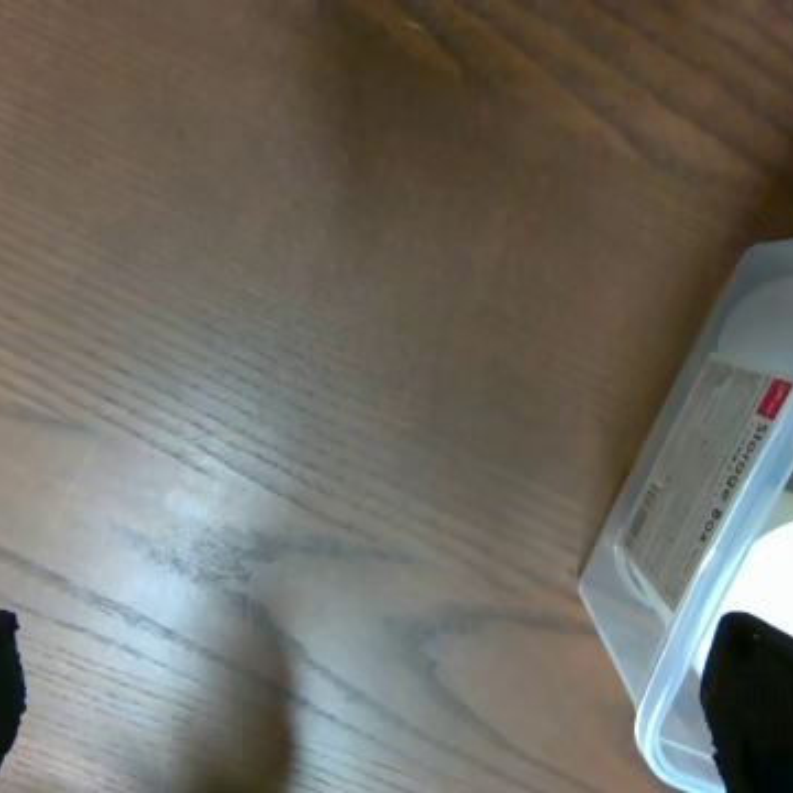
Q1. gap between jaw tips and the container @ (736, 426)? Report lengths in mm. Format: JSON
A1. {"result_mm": 178}

